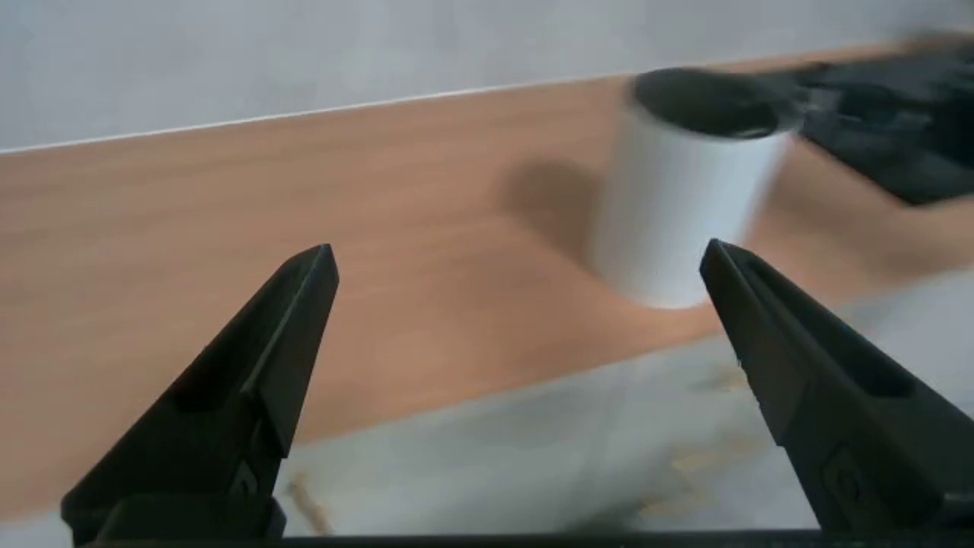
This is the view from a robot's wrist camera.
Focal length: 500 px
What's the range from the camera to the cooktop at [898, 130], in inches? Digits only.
33.4

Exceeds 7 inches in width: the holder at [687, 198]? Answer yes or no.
no

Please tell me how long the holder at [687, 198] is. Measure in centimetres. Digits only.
23.9

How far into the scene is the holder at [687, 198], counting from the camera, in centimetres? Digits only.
42.7

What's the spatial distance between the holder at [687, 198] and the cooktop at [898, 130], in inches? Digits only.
28.4

